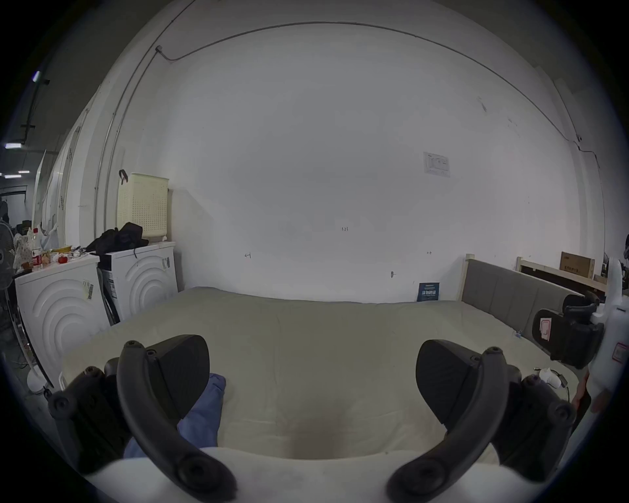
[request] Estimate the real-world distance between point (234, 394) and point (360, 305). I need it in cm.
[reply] approx. 86.7 cm
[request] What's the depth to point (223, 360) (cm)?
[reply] approx. 52.4 cm
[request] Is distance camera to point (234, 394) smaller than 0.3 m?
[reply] no
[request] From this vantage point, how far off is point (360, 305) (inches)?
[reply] approx. 42.9 in
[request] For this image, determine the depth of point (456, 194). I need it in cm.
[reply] approx. 106.2 cm
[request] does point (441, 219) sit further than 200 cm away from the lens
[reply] no
